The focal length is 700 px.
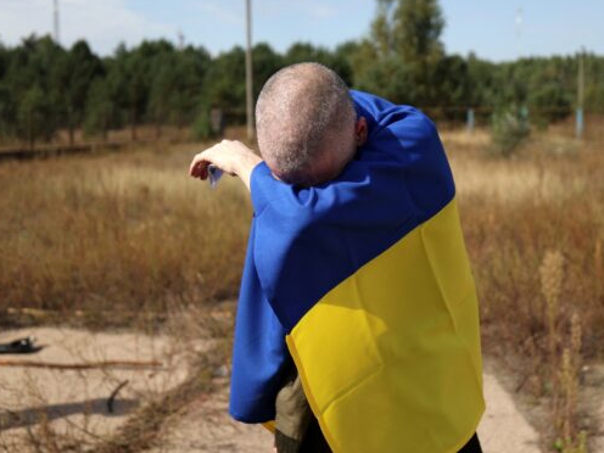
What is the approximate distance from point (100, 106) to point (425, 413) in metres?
33.9

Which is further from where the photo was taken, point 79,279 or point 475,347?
point 79,279

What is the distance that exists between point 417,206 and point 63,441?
8.90ft

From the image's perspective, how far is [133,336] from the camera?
200 inches

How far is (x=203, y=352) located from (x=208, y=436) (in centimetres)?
94

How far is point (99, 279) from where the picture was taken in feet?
18.9

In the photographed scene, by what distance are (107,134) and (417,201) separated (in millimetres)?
29583

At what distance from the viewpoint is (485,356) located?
14.8ft

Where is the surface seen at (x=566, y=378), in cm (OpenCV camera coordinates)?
(126, 72, 330)

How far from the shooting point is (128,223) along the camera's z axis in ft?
24.6

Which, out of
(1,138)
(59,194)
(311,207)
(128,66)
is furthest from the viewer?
(128,66)

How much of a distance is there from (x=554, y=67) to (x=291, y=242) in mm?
62715

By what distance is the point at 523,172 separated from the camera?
11.7 meters

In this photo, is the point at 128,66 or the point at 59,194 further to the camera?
the point at 128,66

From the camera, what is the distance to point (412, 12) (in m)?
36.2

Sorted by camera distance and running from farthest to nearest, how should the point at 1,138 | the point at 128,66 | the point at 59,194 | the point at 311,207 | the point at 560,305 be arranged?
the point at 128,66 > the point at 1,138 > the point at 59,194 > the point at 560,305 > the point at 311,207

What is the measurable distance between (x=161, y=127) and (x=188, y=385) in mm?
30480

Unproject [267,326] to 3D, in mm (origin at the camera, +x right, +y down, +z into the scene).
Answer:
(-79, 230, 1605)

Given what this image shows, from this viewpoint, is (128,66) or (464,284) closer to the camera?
(464,284)

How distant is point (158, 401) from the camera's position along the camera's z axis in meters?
3.96

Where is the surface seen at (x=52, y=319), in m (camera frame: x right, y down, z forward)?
(-1.88, 0.70, 5.34)

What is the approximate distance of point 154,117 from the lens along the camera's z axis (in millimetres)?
33881

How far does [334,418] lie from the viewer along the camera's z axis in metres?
1.44
